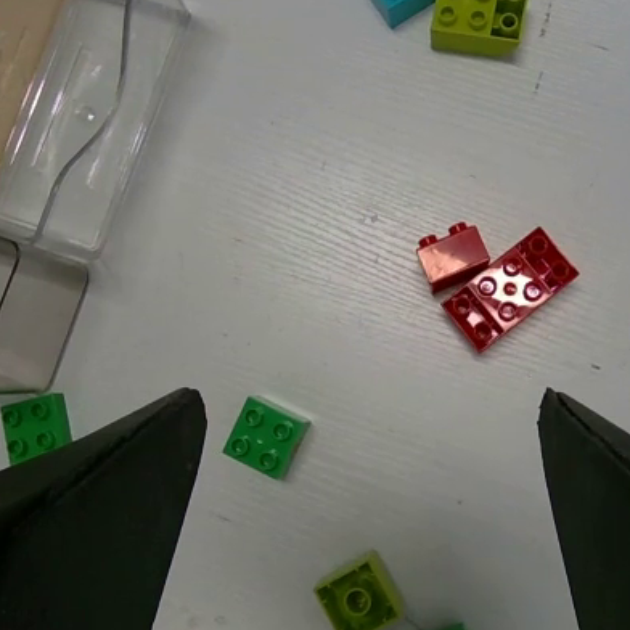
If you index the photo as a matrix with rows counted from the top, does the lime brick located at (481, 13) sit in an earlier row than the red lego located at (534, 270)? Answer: Yes
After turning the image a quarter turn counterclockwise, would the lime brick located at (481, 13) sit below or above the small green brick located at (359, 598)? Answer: Above
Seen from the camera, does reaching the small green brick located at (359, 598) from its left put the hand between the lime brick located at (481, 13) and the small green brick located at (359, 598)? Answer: No
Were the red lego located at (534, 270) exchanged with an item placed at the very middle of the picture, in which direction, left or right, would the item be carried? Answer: Right
